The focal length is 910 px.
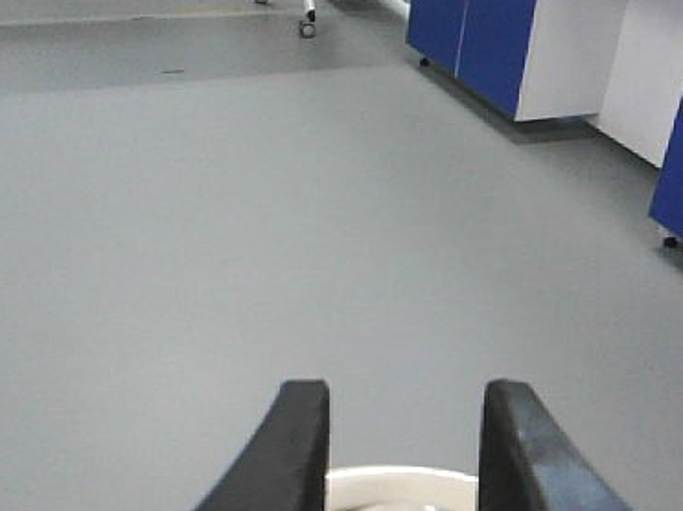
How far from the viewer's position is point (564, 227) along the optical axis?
2388 mm

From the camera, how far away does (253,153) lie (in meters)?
2.635

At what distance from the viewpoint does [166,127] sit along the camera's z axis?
2.745 meters

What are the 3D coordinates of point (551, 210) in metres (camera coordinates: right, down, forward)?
(0.571, -0.125, 2.468)

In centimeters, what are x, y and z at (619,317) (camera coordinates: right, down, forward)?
(62.2, 13.8, 203.0)

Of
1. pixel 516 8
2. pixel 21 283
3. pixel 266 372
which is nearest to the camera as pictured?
pixel 266 372

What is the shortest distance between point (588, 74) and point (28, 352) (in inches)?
73.17

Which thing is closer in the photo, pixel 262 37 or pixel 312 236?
pixel 312 236

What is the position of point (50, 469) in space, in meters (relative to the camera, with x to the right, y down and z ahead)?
(-0.463, 0.342, 1.523)

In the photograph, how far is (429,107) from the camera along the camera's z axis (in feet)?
10.068

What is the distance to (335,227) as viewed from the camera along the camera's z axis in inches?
90.23

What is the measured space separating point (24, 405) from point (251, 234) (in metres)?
0.738

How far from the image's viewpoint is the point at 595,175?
8.852ft

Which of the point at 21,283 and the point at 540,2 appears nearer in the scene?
the point at 21,283

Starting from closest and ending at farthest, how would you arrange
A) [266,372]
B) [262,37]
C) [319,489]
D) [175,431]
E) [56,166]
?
[319,489], [175,431], [266,372], [56,166], [262,37]

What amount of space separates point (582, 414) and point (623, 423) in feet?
0.250

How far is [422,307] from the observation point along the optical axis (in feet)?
6.563

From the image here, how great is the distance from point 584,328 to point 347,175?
865 mm

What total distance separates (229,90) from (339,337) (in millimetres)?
1423

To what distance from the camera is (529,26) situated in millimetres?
2664

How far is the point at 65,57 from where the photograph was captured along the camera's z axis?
3205 millimetres

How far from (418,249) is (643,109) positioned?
3.227ft

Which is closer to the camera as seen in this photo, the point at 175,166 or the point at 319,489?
the point at 319,489
